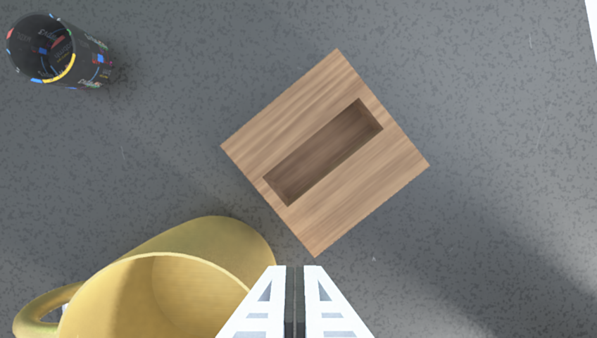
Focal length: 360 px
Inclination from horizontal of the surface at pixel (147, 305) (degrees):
84 deg
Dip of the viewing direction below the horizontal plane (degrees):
85 deg
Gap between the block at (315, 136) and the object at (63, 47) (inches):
3.4 in
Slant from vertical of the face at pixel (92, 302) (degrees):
1 deg
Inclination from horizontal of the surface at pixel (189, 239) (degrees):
89 deg
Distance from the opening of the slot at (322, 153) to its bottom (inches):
1.0 in
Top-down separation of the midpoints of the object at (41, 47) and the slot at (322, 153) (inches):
6.1 in
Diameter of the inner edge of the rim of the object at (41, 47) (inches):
1.3 in
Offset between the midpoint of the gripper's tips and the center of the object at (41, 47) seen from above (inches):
6.2 in
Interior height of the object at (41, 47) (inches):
1.2 in
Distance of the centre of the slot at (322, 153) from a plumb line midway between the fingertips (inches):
1.4 in
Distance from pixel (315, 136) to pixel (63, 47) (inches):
6.3 in
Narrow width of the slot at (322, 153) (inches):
0.8 in
